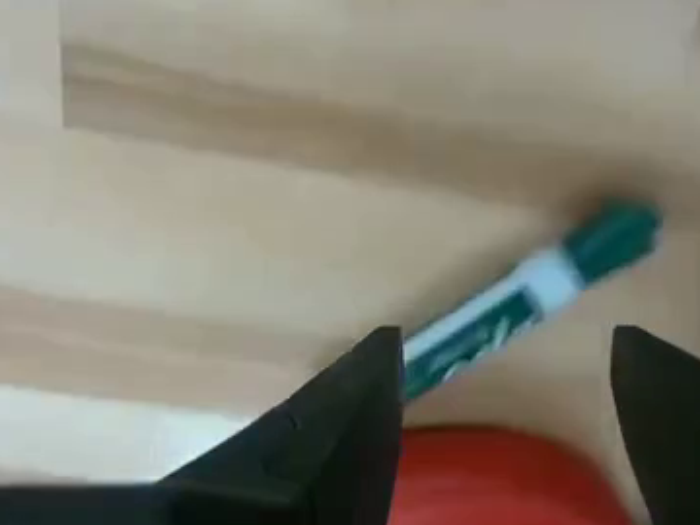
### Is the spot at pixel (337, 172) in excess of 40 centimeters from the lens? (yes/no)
No

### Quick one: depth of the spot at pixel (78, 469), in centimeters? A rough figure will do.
24 centimeters

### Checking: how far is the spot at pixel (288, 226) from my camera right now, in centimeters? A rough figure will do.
19 centimeters

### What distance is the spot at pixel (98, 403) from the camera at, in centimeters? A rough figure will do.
23 centimeters

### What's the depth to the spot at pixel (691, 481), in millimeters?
73 millimeters

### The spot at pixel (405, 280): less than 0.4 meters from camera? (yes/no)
Yes

